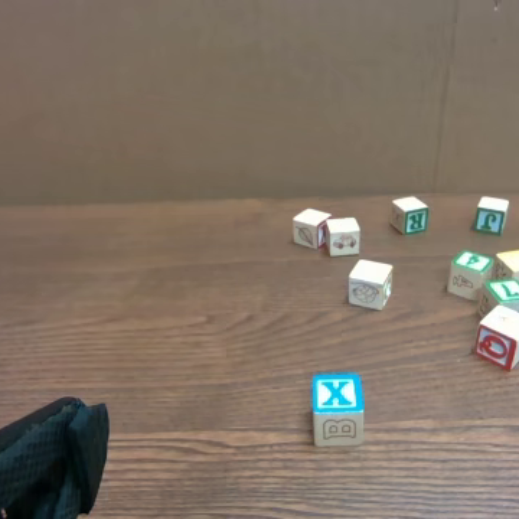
**Question:** If the letter cube @ (336, 388) and the green-bordered white cube @ (470, 265) were packed in a box in reverse order from how the photo shows them, which side would the green-bordered white cube @ (470, 265) be on, left or right?
(a) left (b) right
**Answer:** (a)

**Question:** One person says the letter cube @ (336, 388) is left of the green-bordered white cube @ (470, 265) in the camera view; another says right. Which word did the correct person use: left or right?
(a) right (b) left
**Answer:** (b)

